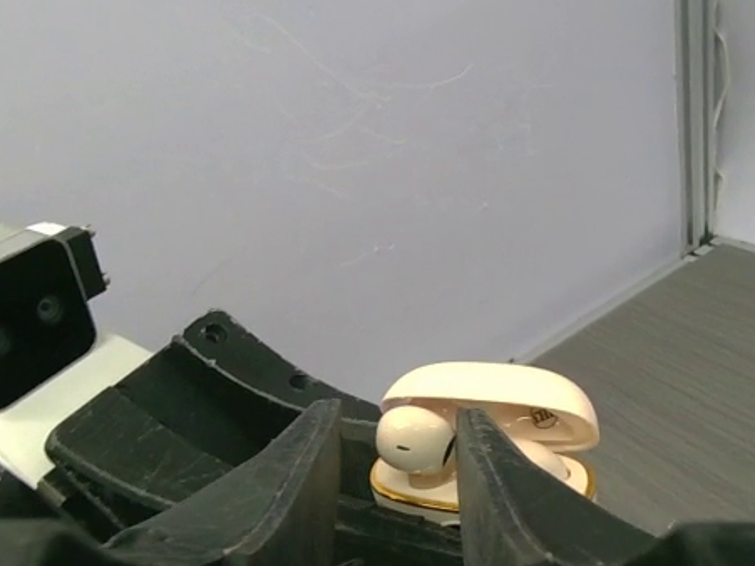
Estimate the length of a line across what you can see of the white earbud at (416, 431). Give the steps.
True span ≈ 1.6 cm
Edges: (403, 471), (424, 409)
Apparent span = √((424 − 403)² + (471 − 409)²) = 65 px
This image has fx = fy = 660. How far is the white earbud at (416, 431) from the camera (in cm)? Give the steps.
Distance from the camera = focal length × true span ÷ apparent span = 660 × 1.6 ÷ 65 = 16.2 cm
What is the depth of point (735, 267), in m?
0.755
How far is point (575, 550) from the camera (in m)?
0.071
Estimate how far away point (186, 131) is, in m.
0.521
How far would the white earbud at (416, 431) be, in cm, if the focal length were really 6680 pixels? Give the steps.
Distance from the camera = focal length × true span ÷ apparent span = 6680 × 1.6 ÷ 65 = 164.4 cm
